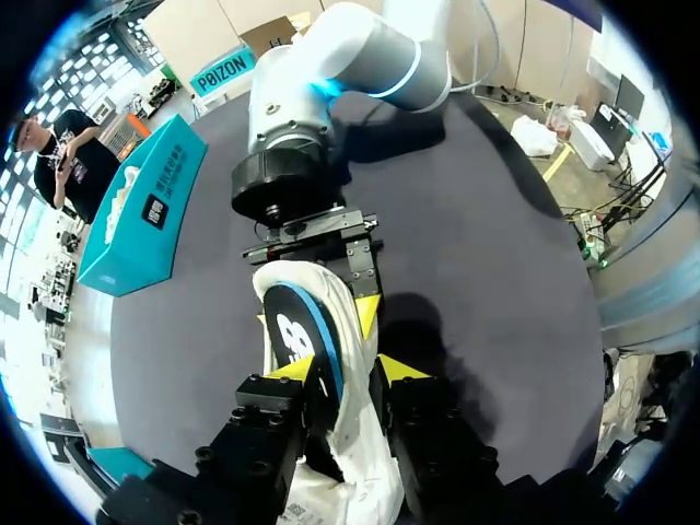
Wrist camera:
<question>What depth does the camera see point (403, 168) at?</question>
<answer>Approx. 0.294 meters</answer>
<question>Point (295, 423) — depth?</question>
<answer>Approx. 0.071 meters</answer>
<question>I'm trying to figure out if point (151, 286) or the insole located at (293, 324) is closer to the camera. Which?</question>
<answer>The insole located at (293, 324)</answer>
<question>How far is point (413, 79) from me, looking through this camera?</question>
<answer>Approx. 0.176 meters</answer>
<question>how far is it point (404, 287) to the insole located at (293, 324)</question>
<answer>Approx. 0.138 meters</answer>
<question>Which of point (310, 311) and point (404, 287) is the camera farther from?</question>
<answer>Point (404, 287)</answer>
